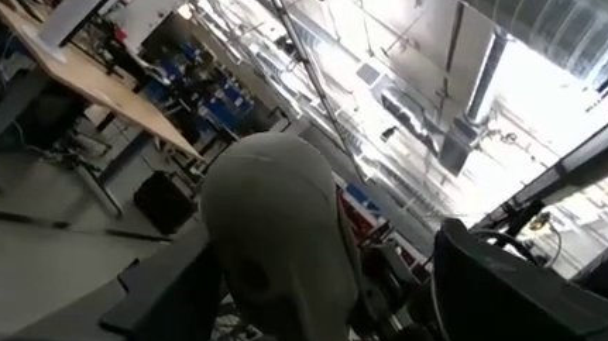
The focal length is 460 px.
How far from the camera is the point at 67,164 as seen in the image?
11.525ft

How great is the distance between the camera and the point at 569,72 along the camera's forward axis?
2.411m

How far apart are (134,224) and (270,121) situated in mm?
2006

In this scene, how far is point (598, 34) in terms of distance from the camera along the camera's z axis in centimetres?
213.3

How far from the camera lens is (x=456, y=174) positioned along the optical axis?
16.215 feet

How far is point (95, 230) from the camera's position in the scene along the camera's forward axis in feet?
10.160

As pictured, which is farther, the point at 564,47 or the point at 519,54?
the point at 519,54

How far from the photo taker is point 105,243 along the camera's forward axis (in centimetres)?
306.3

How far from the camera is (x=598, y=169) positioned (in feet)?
7.206

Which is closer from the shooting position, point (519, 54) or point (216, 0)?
point (519, 54)

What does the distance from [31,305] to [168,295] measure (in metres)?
2.382

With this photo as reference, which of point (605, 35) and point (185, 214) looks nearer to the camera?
point (605, 35)

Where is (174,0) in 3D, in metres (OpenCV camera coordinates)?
(-1.305, -1.706, 4.505)

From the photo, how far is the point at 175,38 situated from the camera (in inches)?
174.53

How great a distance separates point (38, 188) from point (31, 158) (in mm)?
357

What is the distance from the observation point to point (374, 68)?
489.8 centimetres

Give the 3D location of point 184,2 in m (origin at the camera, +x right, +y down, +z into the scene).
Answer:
(-1.221, -1.714, 4.568)

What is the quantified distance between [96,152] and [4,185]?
1.221 meters

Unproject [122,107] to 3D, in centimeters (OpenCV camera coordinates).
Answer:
(-117.5, -40.5, 289.8)

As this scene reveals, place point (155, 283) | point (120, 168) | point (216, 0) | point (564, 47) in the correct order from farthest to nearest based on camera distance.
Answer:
1. point (216, 0)
2. point (120, 168)
3. point (564, 47)
4. point (155, 283)

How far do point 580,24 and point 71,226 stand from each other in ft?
10.092

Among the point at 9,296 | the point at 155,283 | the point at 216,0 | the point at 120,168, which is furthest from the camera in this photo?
the point at 216,0

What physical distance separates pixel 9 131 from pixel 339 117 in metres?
3.322
